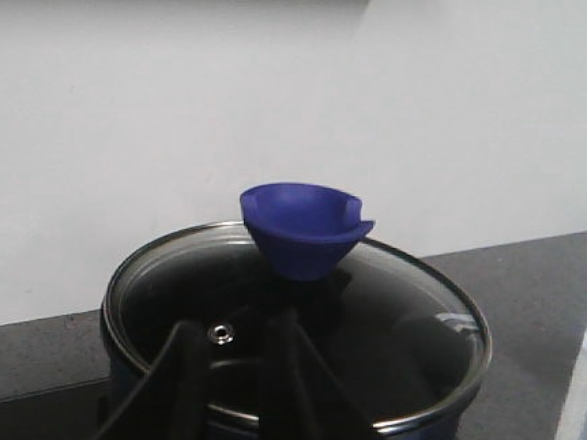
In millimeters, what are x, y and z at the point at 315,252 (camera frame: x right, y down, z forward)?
(9, 13, 275)

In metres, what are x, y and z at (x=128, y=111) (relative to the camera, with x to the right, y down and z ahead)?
(-0.126, -0.084, 0.503)

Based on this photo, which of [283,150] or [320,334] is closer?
[320,334]

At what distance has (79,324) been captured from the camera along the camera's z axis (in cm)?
53.2

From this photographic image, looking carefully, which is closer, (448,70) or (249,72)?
(249,72)

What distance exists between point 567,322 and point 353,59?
298 mm

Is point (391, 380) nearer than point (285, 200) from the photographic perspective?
Yes

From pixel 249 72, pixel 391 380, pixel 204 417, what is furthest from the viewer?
pixel 249 72

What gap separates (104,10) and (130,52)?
0.036 metres

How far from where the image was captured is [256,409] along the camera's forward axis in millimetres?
237

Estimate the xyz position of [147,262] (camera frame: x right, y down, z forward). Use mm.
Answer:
(-72, 21, 329)

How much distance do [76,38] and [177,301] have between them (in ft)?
0.847

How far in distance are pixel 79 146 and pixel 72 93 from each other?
4.1cm

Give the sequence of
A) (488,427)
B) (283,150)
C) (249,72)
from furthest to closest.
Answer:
(283,150) → (249,72) → (488,427)

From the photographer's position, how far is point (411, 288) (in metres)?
0.333

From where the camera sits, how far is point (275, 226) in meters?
0.300

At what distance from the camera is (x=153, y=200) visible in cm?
54.3

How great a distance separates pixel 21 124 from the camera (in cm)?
46.8

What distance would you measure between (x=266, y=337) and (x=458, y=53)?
57.0cm

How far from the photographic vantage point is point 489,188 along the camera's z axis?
0.719 metres

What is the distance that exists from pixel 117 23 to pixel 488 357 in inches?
13.47

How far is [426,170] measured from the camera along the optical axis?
2.200 feet

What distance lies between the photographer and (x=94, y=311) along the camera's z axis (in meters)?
0.554
